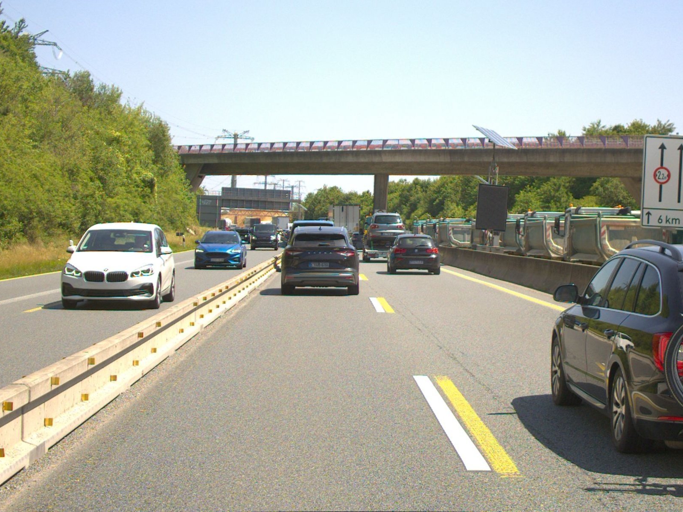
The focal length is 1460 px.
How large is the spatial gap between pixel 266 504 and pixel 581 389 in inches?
185

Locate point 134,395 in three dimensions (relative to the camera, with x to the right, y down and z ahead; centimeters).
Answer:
(-185, 124, 1308)

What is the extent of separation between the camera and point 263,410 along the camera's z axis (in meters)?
12.3

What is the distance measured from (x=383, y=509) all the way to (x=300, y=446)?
2331mm

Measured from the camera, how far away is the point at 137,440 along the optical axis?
10548mm

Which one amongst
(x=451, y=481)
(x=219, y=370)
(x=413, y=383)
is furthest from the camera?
(x=219, y=370)

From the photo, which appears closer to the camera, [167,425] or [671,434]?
[671,434]

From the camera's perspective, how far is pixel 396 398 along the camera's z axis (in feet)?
43.3

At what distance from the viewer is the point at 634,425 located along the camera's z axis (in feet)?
32.4

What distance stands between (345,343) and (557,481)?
35.2 ft

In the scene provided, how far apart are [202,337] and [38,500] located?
1146 cm

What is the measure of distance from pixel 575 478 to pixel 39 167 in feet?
177

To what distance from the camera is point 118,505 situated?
26.2 feet

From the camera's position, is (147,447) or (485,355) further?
(485,355)

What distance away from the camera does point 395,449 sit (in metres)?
10.1

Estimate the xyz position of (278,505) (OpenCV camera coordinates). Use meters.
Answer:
(-0.35, 1.37, 8.06)

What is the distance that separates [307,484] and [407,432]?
7.13 ft

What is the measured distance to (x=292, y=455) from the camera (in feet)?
32.3

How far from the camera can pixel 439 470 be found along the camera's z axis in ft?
30.6

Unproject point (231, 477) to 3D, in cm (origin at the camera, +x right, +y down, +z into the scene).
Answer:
(-67, 134, 890)

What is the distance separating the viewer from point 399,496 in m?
8.34

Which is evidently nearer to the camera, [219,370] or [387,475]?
[387,475]

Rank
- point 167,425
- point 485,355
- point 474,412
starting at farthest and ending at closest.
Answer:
point 485,355 → point 474,412 → point 167,425
